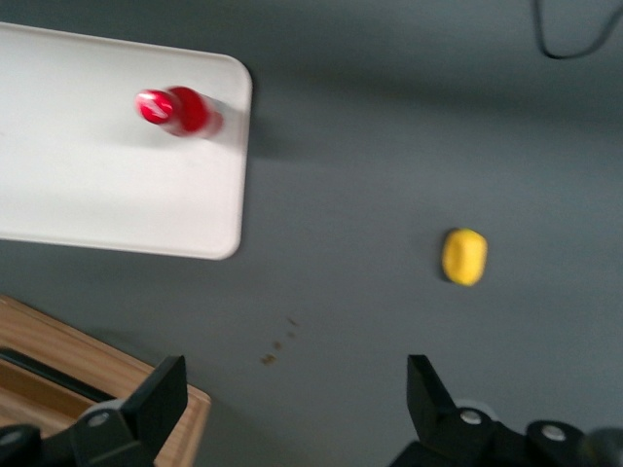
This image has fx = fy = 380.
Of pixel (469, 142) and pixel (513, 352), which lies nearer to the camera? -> Pixel (469, 142).
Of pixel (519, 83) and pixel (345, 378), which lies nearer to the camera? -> Pixel (519, 83).
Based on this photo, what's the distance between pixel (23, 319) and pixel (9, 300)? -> Approximately 1.7in.
